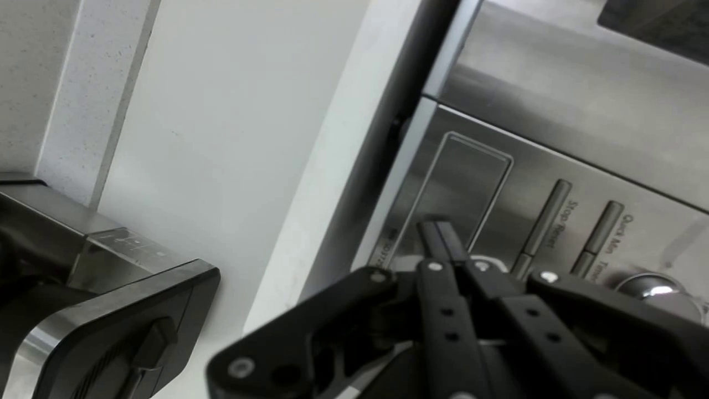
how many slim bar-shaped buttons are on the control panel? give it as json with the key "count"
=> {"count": 2}
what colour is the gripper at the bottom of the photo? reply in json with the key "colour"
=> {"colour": "black"}
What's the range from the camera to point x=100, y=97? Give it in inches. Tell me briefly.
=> 22.9 inches from the camera.
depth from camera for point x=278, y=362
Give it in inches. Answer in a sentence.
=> Point x=278, y=362 sits about 3.4 inches away.
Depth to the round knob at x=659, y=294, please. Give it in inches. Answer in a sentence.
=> The camera is 6.1 inches from the round knob at x=659, y=294.
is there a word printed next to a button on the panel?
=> yes, there's printed text next to the buttons.
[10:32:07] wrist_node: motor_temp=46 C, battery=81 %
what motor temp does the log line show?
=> 46 C
